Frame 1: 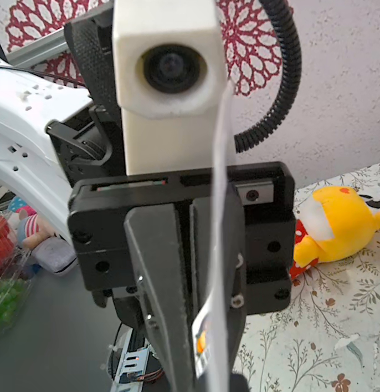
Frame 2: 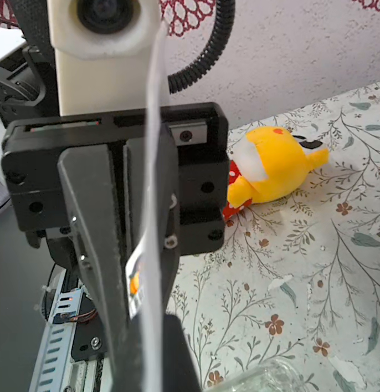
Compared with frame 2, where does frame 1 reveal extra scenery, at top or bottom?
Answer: Top.
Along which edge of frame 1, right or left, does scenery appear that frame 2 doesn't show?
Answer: Left.
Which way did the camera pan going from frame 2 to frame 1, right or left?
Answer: Left.
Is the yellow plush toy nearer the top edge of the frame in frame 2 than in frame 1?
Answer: Yes.
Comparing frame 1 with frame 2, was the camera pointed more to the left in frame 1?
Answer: Yes.
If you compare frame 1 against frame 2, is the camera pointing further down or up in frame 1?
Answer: Up.
